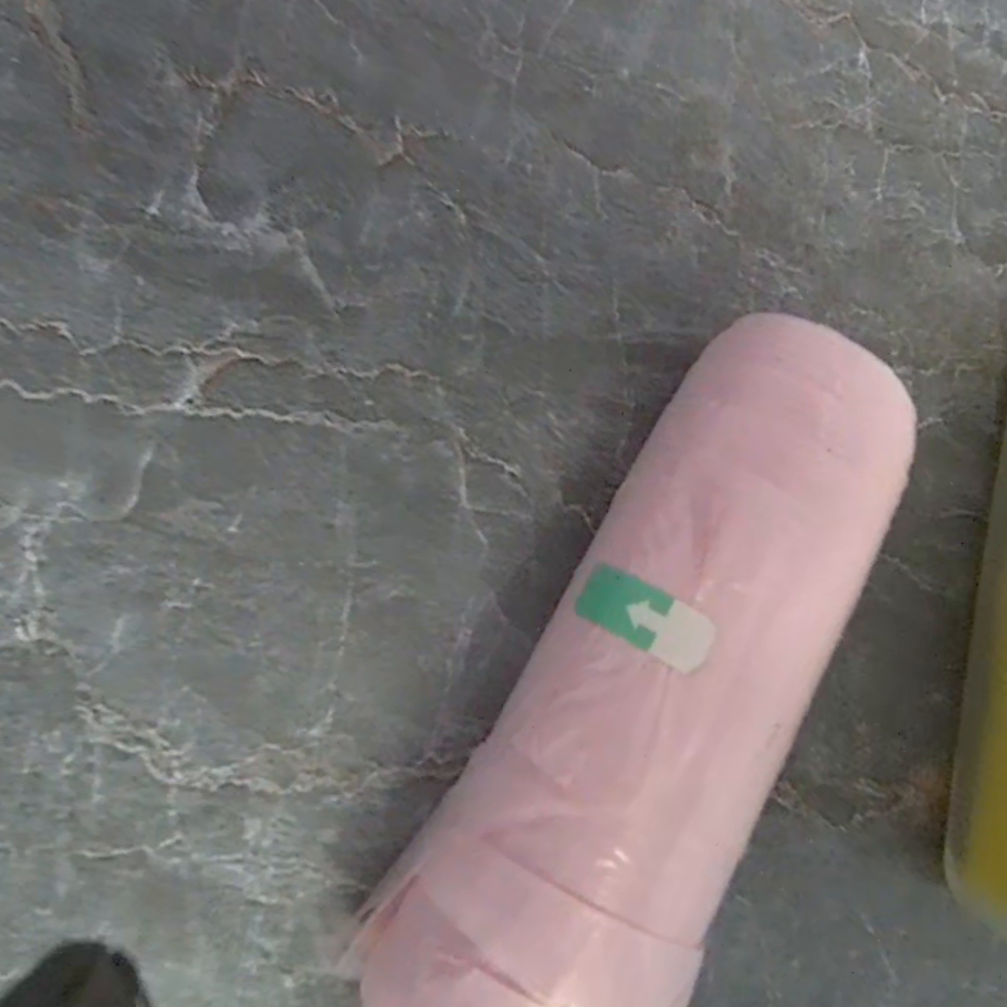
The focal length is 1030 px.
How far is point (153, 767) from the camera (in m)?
0.184
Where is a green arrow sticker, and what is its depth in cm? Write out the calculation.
Pixel: (647, 616)
Opposite edges: (586, 583), (707, 653)
Size in the image = sqrt((707 - 586)^2 + (653 - 583)^2) = 140 px
Real size: about 2.6 cm
Depth = focal length * real size / size in the image = 1030 * 2.6 / 140 = 19.1 cm
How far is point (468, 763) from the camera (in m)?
0.194
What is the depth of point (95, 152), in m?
0.180
